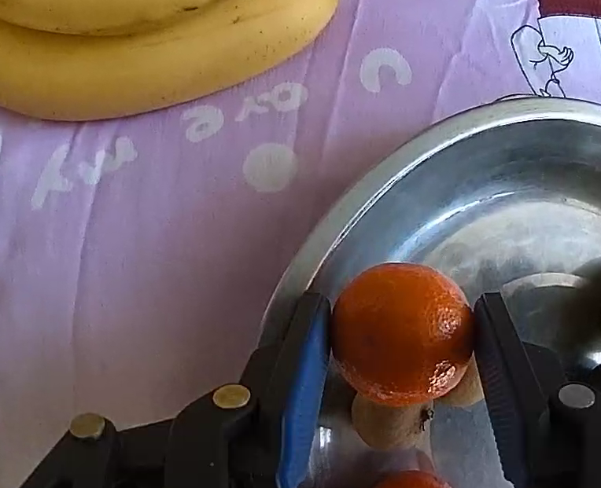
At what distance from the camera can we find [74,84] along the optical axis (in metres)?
0.147

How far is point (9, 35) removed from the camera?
132mm

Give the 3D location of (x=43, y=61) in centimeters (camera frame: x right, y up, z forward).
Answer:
(-9.0, 5.7, 13.9)

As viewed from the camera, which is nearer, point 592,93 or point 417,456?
point 417,456

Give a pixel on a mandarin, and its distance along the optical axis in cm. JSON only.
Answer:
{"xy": [402, 333], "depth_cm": 10.9}

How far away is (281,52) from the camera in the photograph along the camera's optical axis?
0.169 m

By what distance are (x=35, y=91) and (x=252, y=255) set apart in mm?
97

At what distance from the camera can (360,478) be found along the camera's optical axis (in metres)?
0.153

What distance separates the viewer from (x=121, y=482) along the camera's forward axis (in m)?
0.074

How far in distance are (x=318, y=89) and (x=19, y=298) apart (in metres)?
0.137

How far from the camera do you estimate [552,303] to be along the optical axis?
169mm

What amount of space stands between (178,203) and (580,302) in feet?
0.520

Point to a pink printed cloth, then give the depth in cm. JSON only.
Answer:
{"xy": [86, 273], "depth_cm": 15.7}

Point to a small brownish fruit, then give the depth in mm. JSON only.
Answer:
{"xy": [388, 418], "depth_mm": 138}

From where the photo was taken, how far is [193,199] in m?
0.163

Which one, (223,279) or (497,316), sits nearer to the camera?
(497,316)

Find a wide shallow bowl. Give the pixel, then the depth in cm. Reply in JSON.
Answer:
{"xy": [479, 147], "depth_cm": 14.6}

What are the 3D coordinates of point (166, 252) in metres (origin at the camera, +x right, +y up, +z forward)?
(-0.046, -0.004, 0.160)

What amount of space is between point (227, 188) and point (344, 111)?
0.051 metres

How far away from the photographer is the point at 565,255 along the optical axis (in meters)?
0.171
